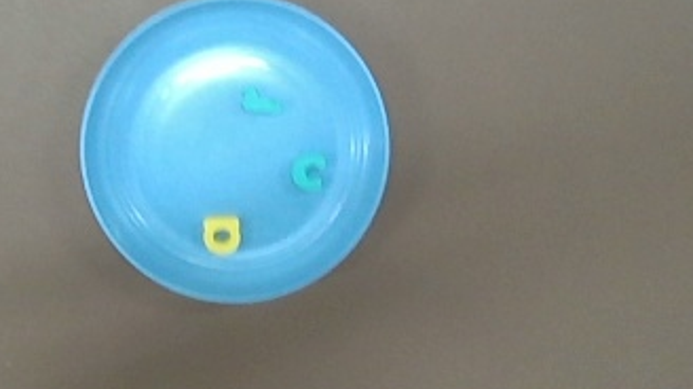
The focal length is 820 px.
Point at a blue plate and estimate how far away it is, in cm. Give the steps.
Location: (235, 121)
Endpoints: (81, 147), (389, 147)
Size in the image = 389 - 81 = 308 px
True size ≈ 19.8 cm
Distance from the camera = focal length · true size / size in the image = 820 · 19.8 / 308 = 52.7 cm
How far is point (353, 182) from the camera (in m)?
0.543
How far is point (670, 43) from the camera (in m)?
0.552
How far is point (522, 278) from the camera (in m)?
0.570
